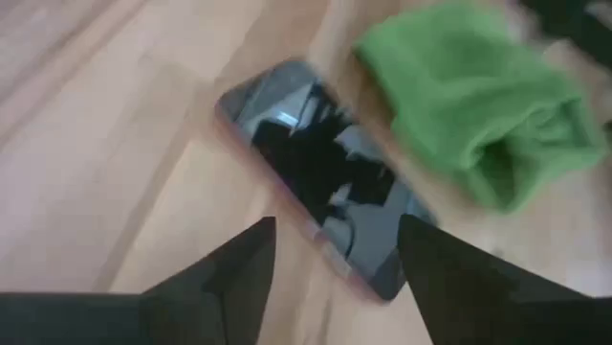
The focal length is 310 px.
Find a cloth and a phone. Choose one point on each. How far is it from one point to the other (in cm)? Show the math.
Cloth: at (493, 123), depth ≈ 19.8 cm
Phone: at (319, 151), depth ≈ 19.4 cm
Offset in the image plane ≈ 11.4 cm
Depth offset = 19.8 - 19.4 = 0.4 cm
Distance = √(offset in the image plane² + depth offset²) = √(11.4² + 0.4²) = 11.4 cm
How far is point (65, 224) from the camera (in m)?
0.14
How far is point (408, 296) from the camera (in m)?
0.19
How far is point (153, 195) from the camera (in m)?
0.15
